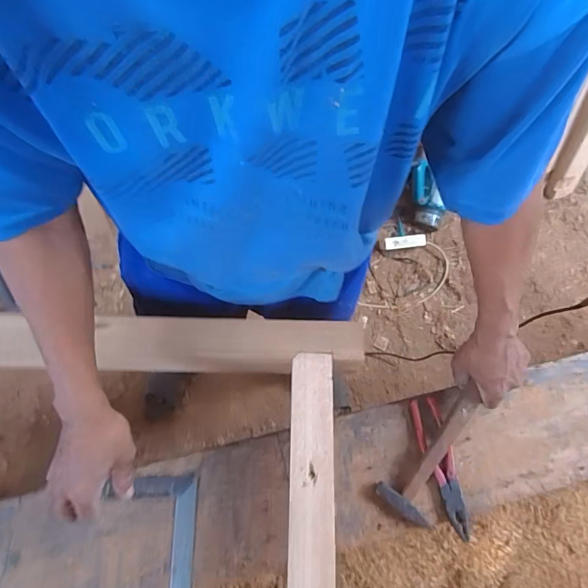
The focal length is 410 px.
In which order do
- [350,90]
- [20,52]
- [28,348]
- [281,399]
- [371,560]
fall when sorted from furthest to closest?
1. [281,399]
2. [371,560]
3. [28,348]
4. [350,90]
5. [20,52]

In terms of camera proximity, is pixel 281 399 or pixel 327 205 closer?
pixel 327 205

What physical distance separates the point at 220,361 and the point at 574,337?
4.221 feet

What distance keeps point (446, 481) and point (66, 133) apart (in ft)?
2.037

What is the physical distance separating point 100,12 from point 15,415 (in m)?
1.343

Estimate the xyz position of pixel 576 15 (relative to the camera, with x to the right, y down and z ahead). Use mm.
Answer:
(150, -147, 218)

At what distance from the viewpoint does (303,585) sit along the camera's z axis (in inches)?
18.52

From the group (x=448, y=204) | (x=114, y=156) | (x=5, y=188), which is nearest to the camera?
(x=114, y=156)

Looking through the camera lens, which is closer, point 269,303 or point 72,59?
point 72,59

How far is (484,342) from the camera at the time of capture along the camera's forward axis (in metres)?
0.538

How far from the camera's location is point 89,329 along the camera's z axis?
46.0cm

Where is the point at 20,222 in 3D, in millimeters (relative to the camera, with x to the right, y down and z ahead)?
(-251, -66, 378)

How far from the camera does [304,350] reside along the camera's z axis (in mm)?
584

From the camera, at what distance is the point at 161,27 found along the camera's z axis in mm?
198

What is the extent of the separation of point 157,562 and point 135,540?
4.3cm

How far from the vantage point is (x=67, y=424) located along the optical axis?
1.486 ft

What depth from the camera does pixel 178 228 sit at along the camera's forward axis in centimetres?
36.4

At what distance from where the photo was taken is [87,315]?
45.5 centimetres

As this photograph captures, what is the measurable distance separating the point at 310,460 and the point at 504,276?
32.2 cm

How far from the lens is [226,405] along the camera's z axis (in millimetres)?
1257

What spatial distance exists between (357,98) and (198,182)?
0.134 m

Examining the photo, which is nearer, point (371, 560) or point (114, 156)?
point (114, 156)

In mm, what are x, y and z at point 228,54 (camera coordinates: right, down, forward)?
(-35, -127, 218)
